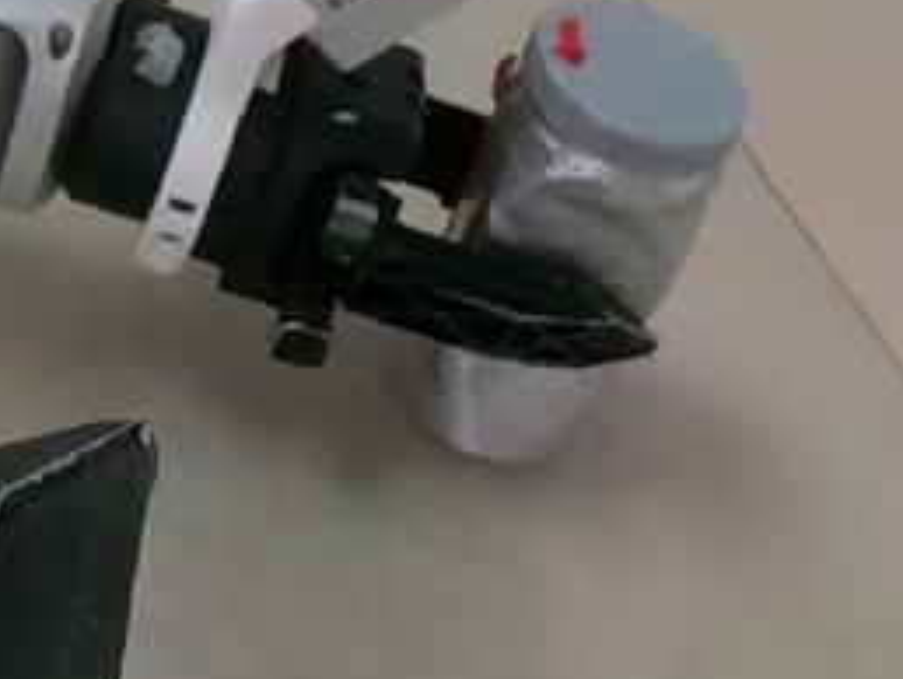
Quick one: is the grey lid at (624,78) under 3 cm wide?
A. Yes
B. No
B
